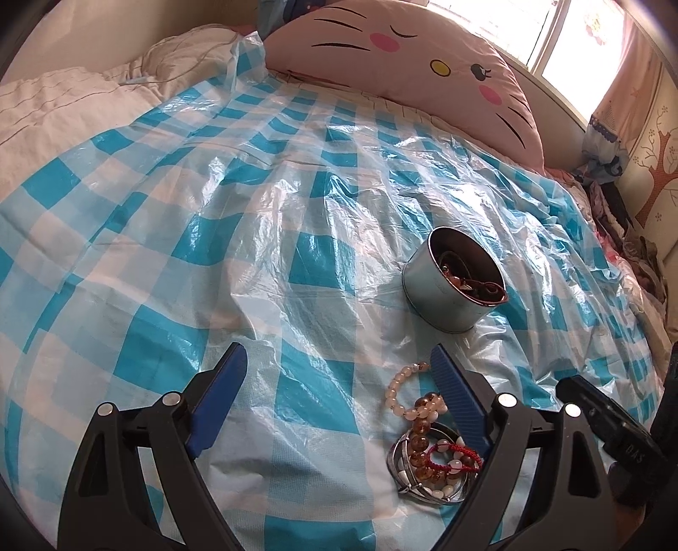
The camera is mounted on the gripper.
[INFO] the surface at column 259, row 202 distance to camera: 23.7 centimeters
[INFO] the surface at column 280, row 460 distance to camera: 9.9 centimeters
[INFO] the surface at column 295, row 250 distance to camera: 22.0 centimeters
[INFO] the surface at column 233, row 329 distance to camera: 15.3 centimeters
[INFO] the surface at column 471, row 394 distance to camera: 7.4 centimeters
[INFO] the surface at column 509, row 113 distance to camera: 62.6 centimeters
